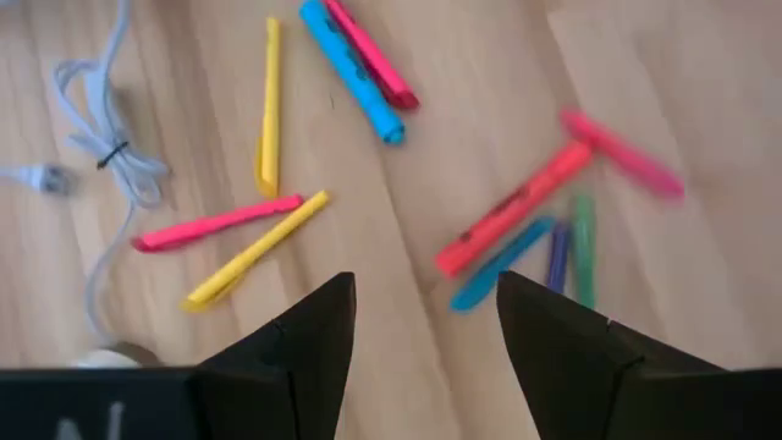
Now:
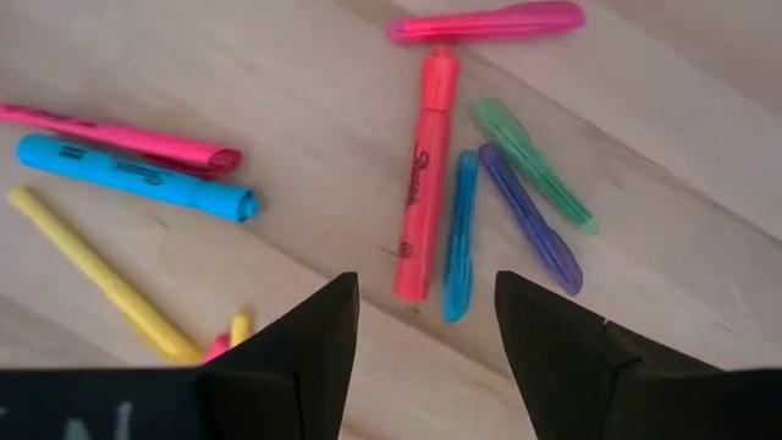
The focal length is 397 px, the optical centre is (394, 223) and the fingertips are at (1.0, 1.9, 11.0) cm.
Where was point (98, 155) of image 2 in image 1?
[343, 38]
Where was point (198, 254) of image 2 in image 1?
[335, 139]
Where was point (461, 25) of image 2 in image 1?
[607, 141]
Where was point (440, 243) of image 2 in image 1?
[487, 254]
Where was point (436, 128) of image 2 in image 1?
[545, 185]
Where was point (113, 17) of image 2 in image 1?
out of view
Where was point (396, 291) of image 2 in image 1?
[436, 259]
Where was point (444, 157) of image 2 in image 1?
[535, 204]
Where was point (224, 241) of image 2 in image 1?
[358, 144]
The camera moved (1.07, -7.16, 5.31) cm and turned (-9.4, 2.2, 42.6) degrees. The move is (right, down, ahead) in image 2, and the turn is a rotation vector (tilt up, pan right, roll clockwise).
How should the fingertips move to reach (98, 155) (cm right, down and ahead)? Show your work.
Same point in image 1: (343, 38)
Lens distortion: small
Corrected for the turn = (343, 38) rotated by (9.4, -2.2, -42.6) degrees = (177, 56)
Shift in y = 56 - 155 = -99 px
Pixels from centre = 56 - 223 = -167 px
Depth = (focal length · move down - pixels from centre · move ahead) / shift = (397 · (-7.16) - (-167) · 5.31) / (-99) = (-2842.52 - (-886.77)) / (-99) = -1955.75 / (-99) = 19.8 cm
Right of the camera ≈ -15.0 cm
Down from the camera ≈ -3.4 cm
From the fingertips = (right, down, depth) - fingertips = (-15.0, -3.4, 19.8) - (1.0, 1.9, 11.0) = (-16.0, -5.3, 8.8) cm
Is that point where the fingertips would close? no
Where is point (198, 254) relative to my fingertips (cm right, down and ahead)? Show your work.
Same point in image 1: (335, 139)
Lens distortion: small
Corrected for the turn = (335, 139) rotated by (9.4, -2.2, -42.6) degrees = (251, 145)
Shift in y = 145 - 254 = -109 px
Pixels from centre = 145 - 223 = -78 px
Depth = (focal length · move down - pixels from centre · move ahead) / shift = (397 · (-7.16) - (-78) · 5.31) / (-109) = (-2842.52 - (-414.18)) / (-109) = -2428.34 / (-109) = 22.3 cm
Right of the camera = (x - centre x) · depth / focal length = (198 - 394) · 22.3 / 397 = -11.0 cm
Down from the camera = (y - centre y) · depth / focal length = (254 - 223) · 22.3 / 397 = 1.7 cm
From the fingertips = (right, down, depth) - fingertips = (-11.0, 1.7, 22.3) - (1.0, 1.9, 11.0) = (-12.0, -0.2, 11.3) cm
Is that point where the fingertips would close? no
